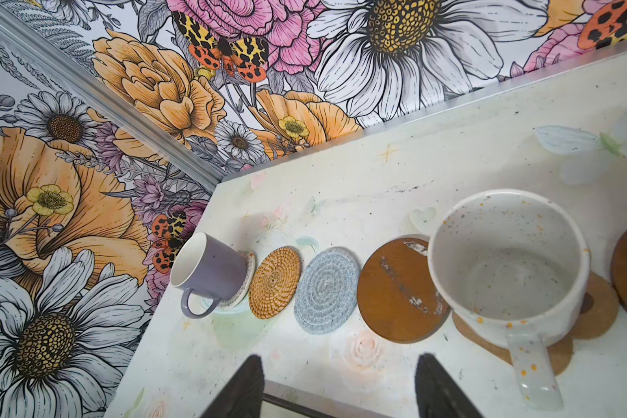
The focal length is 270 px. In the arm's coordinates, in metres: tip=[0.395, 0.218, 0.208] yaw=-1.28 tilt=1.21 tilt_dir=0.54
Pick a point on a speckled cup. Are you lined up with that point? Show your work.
Speckled cup: at (509, 259)
Going straight down, the gripper lands at: (468, 409)
Gap right in the picture ≈ 0.069 m
Gap up in the picture ≈ 0.102 m
Picture right, in the arm's axes = (cos(yaw), sin(yaw)) = (cos(-1.28), sin(-1.28)) = (0.287, -0.958)
Picture up, in the arm's axes = (-sin(yaw), cos(yaw)) = (0.958, 0.287)
Move = gap right × picture right + gap up × picture up = 0.069 × (0.287, -0.958) + 0.102 × (0.958, 0.287) = (0.118, -0.037) m
Goal = tip + move = (0.395, 0.218) + (0.118, -0.037) = (0.513, 0.181) m
Length of the move = √(0.118² + (-0.037)²) = 0.124 m
Lined up (within 0.02 m)? 0.124 ≥ 0.02, so no
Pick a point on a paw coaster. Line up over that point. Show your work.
Paw coaster: at (598, 306)
Going straight down, the gripper lands at: (468, 409)
Gap right in the picture ≈ 0.114 m
Gap up in the picture ≈ 0.057 m
Picture right, in the arm's axes = (cos(yaw), sin(yaw)) = (cos(-1.28), sin(-1.28)) = (0.287, -0.958)
Picture up, in the arm's axes = (-sin(yaw), cos(yaw)) = (0.958, 0.287)
Move = gap right × picture right + gap up × picture up = 0.114 × (0.287, -0.958) + 0.057 × (0.958, 0.287) = (0.087, -0.093) m
Goal = tip + move = (0.395, 0.218) + (0.087, -0.093) = (0.482, 0.125) m
Length of the move = √(0.087² + (-0.093)²) = 0.127 m
Lined up before the move (within 0.02 m)? 0.127 ≥ 0.02, so no
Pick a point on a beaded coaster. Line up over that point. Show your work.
Beaded coaster: at (244, 288)
Going straight down, the gripper lands at: (468, 409)
Gap right in the picture ≈ -0.308 m
Gap up in the picture ≈ 0.173 m
Picture right, in the arm's axes = (cos(yaw), sin(yaw)) = (cos(-1.28), sin(-1.28)) = (0.287, -0.958)
Picture up, in the arm's axes = (-sin(yaw), cos(yaw)) = (0.958, 0.287)
Move = gap right × picture right + gap up × picture up = -0.308 × (0.287, -0.958) + 0.173 × (0.958, 0.287) = (0.077, 0.345) m
Goal = tip + move = (0.395, 0.218) + (0.077, 0.345) = (0.472, 0.563) m
Length of the move = √(0.077² + 0.345²) = 0.353 m
Lined up before the move (within 0.02 m)? 0.353 ≥ 0.02, so no
